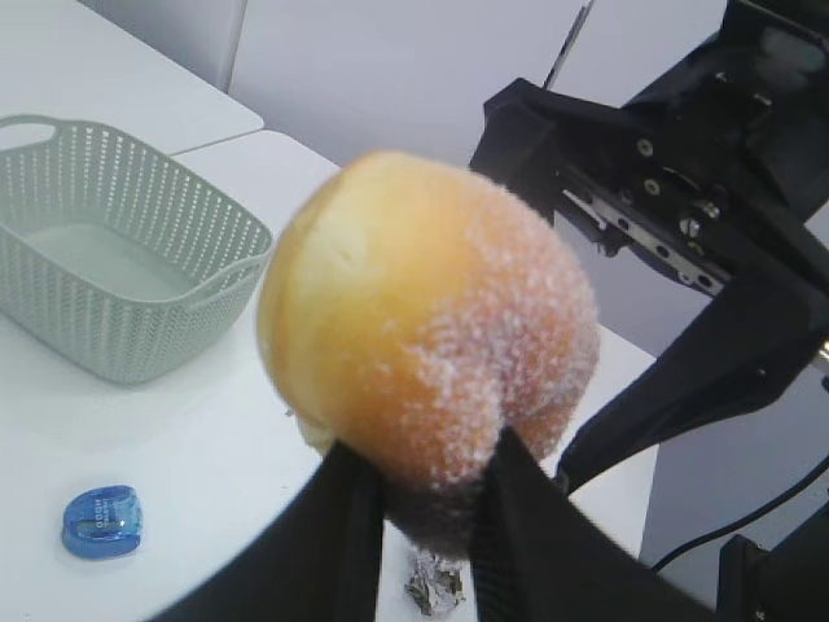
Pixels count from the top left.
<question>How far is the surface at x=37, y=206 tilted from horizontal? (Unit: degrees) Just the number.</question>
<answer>65</answer>
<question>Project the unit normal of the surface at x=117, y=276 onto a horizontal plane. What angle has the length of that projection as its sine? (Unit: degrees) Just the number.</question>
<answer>1</answer>
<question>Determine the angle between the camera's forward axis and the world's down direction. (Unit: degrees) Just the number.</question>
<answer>55</answer>
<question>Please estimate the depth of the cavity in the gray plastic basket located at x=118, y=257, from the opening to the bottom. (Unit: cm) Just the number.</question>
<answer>9.0</answer>
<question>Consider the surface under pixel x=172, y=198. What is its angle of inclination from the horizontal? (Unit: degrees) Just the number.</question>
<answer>80</answer>
